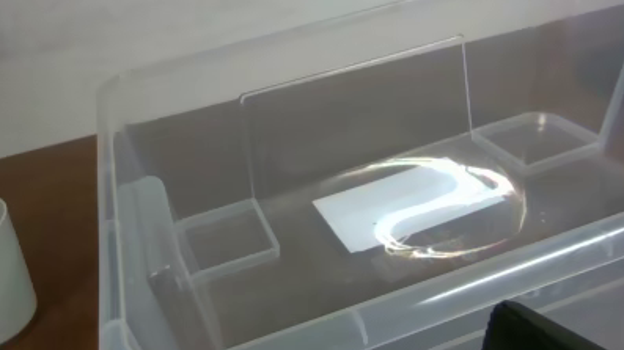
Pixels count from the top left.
**Question:** distance camera the point at (547,116)
(in cm)
**Answer:** 47.9

**Question:** Along the viewing direction, how far away is the point at (230,270), in cm?
**Answer:** 35.8

**Question:** distance camera the point at (572,206)
(in cm)
**Answer:** 37.8

**Question:** How far does the camera sit from the point at (198,167), in cm?
**Answer:** 38.5

**Question:** does the point at (157,176) exceed 50 cm in distance from the camera
Reply YES or NO.
**Answer:** NO

**Question:** I'd like to know the distance between the point at (230,270) and the point at (572,206). (in cm)
**Answer:** 24.2

